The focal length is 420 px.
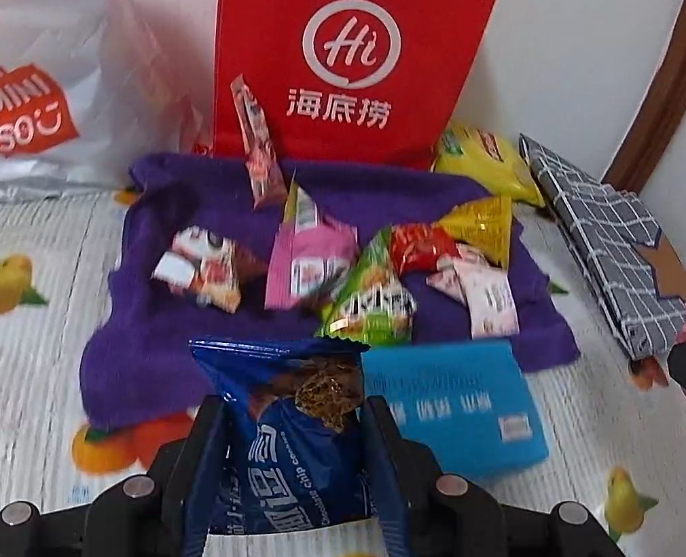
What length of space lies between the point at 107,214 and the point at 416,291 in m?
0.28

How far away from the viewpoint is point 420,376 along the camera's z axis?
0.730ft

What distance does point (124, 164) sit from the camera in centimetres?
32.3

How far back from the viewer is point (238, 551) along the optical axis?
0.611 ft

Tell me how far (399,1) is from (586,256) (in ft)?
1.08

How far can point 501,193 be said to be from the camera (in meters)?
0.48

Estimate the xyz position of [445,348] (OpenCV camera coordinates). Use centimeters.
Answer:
(6.1, 4.1, 24.2)

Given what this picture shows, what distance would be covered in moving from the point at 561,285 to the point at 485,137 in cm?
21.2

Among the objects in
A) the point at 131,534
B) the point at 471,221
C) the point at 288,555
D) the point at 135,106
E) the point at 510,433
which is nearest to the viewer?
the point at 131,534

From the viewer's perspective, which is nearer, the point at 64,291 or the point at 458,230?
the point at 64,291

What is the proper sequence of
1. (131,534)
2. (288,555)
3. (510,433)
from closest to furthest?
(131,534) → (288,555) → (510,433)

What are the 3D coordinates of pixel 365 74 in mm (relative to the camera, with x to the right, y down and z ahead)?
(24, -178, 335)

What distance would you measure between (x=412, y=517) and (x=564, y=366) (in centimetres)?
33.2

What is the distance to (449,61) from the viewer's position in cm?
33.2

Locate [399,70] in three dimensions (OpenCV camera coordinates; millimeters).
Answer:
(53, -183, 336)

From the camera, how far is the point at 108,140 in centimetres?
29.4

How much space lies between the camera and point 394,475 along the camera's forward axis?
7.8cm

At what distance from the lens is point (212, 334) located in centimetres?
25.6

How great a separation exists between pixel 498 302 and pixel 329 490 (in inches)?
10.06

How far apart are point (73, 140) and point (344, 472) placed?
32.8 centimetres

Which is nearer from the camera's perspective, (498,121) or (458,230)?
(458,230)

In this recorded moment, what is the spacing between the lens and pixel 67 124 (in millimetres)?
265

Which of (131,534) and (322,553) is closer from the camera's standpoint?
(131,534)
